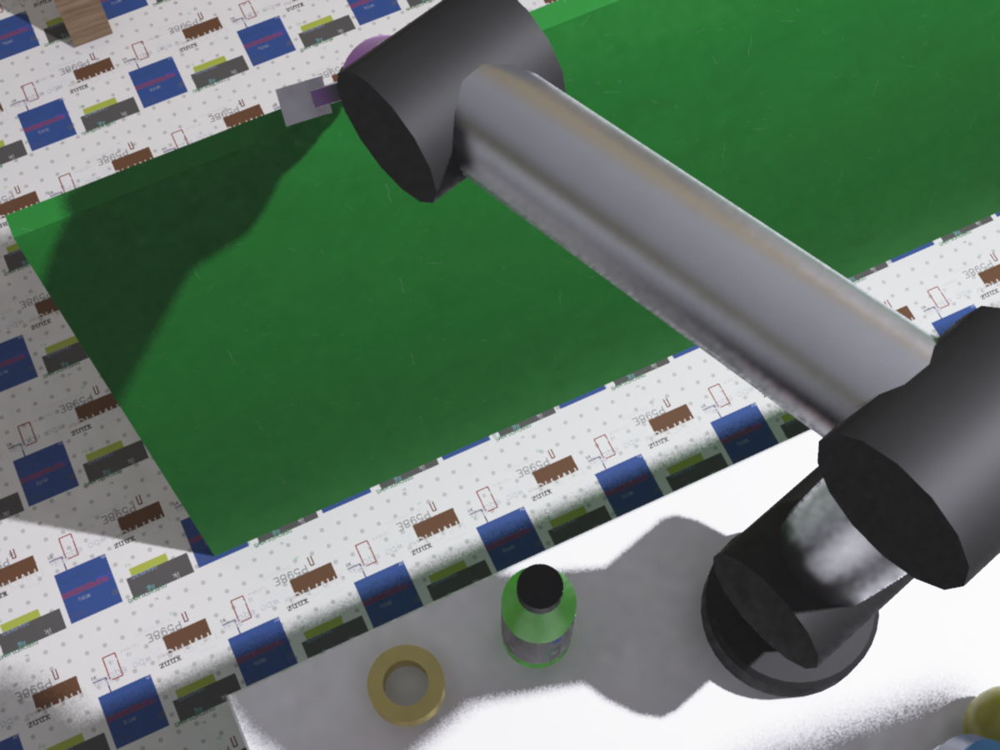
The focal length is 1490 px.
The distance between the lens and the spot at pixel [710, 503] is 111.4 cm.
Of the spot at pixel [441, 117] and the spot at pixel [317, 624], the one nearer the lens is the spot at pixel [441, 117].
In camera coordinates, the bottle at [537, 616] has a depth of 96.8 cm.
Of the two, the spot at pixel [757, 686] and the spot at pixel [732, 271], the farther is the spot at pixel [757, 686].
